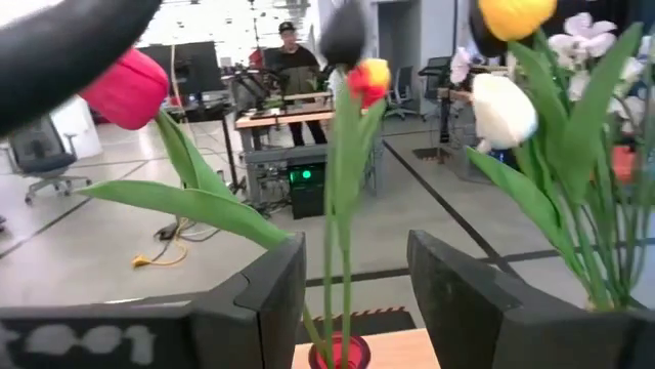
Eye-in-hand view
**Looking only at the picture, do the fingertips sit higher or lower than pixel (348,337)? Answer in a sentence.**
The fingertips are higher in the picture.

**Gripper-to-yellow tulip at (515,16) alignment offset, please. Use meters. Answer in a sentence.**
Centering the claw on the yellow tulip at (515,16) means moving it 0.097 metres right and 0.083 metres up.

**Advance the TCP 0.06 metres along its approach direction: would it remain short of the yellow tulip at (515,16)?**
yep

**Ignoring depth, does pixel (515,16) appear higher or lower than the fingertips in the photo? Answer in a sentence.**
In the photo, pixel (515,16) appears higher than the fingertips.

